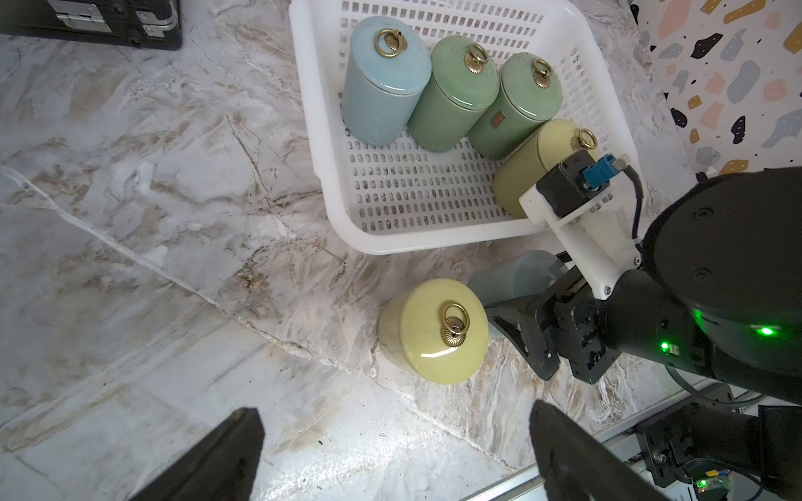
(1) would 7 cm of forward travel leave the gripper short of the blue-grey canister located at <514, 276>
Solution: yes
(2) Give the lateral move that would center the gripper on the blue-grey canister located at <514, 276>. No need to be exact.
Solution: right 11 cm
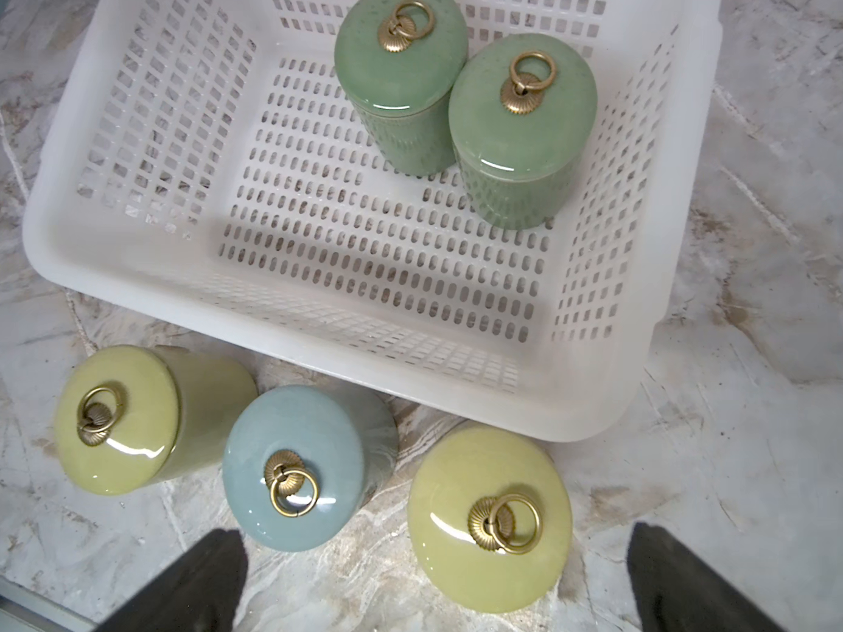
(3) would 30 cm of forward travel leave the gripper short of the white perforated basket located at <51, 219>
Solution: no
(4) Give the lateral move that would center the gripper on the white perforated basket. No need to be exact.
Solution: left 23 cm
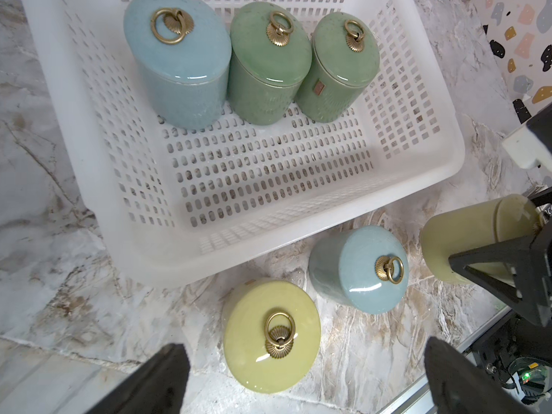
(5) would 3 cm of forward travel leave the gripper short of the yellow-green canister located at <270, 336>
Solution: yes
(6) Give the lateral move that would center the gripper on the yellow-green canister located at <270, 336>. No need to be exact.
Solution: left 3 cm
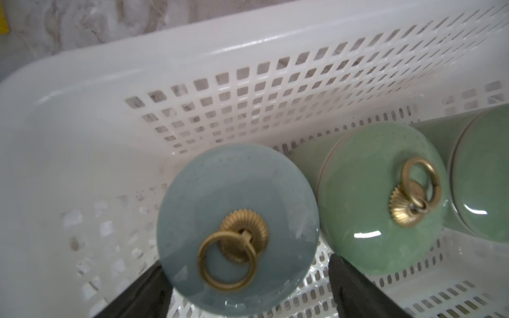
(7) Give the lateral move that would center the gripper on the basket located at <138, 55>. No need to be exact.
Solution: left 4 cm
